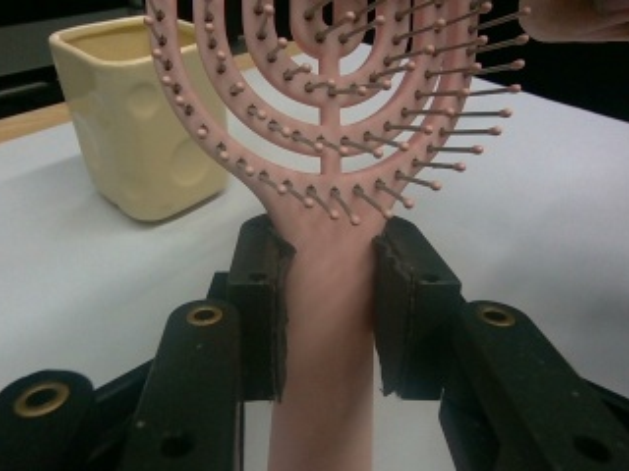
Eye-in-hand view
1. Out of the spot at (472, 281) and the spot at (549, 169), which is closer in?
the spot at (472, 281)
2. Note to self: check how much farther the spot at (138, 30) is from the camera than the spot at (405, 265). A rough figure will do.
roughly 20 centimetres
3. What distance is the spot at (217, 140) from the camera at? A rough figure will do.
roughly 8 centimetres
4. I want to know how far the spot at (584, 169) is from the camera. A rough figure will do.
roughly 38 centimetres
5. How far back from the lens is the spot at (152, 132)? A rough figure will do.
roughly 24 centimetres
